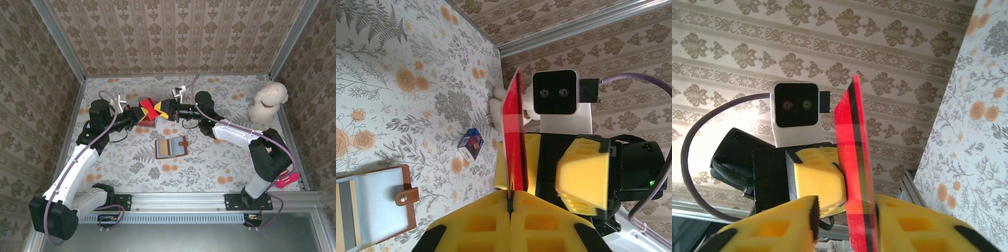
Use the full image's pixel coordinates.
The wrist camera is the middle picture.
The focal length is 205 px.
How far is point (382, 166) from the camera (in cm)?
32.5
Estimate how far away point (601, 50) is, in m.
0.754
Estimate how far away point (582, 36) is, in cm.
79.0
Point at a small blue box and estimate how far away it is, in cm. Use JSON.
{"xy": [471, 145], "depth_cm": 51.3}
